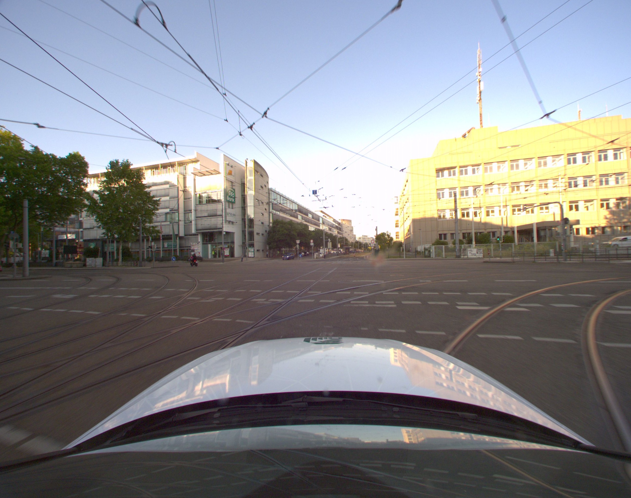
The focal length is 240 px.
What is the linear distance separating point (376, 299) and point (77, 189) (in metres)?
58.8

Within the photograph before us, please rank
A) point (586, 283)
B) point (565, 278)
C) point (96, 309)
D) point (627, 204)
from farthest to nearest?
1. point (627, 204)
2. point (565, 278)
3. point (586, 283)
4. point (96, 309)

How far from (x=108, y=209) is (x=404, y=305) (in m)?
43.7

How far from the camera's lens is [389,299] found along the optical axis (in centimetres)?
754

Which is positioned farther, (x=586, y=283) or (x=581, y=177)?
(x=581, y=177)

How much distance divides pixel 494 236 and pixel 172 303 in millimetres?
58968

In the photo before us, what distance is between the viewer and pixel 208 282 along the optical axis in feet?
44.8

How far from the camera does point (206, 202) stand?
192ft

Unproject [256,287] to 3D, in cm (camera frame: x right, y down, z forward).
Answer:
(-293, 180, 1090)

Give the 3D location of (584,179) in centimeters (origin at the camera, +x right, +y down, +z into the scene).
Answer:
(5123, -1309, 4579)

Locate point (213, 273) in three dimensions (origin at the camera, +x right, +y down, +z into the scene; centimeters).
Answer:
(-882, 216, 1957)

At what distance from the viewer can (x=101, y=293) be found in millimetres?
10197

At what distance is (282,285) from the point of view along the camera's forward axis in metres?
11.5

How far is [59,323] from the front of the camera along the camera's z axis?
5756 mm

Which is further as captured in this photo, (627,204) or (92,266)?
(627,204)

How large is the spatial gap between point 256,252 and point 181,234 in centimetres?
2052

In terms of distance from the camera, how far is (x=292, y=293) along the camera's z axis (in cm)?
915

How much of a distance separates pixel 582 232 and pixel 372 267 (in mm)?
51771

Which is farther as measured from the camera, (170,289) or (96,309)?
(170,289)

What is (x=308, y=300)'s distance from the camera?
25.1 ft

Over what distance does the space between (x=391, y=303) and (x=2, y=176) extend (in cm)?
5380

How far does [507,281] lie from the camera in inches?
416

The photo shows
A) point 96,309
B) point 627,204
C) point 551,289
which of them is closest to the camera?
point 96,309
